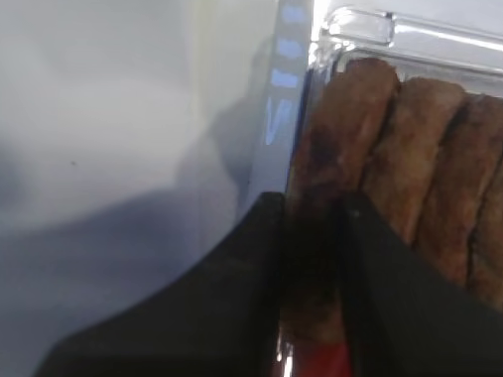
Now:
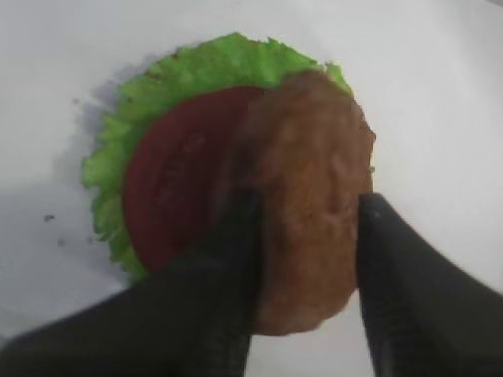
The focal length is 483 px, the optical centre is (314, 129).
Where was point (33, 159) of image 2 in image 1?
out of view
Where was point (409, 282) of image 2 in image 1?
on the gripper
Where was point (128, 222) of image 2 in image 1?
out of view
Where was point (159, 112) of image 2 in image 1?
out of view
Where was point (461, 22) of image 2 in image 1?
out of view
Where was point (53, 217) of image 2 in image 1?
out of view
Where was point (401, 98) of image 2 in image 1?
out of view
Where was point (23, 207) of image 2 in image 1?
out of view
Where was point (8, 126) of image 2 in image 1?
out of view
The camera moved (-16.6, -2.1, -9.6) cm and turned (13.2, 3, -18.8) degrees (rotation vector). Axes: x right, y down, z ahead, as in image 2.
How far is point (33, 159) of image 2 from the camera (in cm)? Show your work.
Match in image 1: out of view, so can't triangulate
Estimated depth ≈ 19.0 cm
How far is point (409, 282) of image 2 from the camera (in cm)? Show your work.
Match in image 1: it moves with the camera, so can't triangulate
Estimated depth ≈ 7.6 cm
